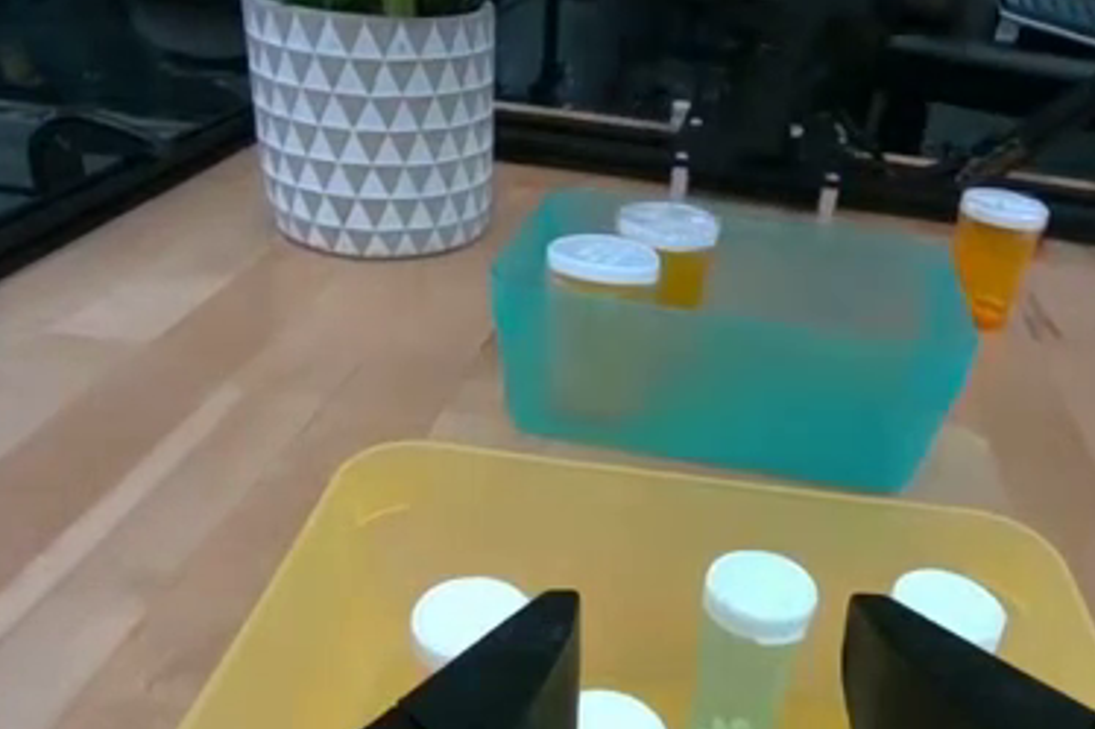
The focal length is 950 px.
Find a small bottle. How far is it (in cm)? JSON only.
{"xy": [759, 587], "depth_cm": 22.6}
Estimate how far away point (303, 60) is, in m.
0.469
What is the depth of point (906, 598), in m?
0.233
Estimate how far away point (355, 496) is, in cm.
25.1
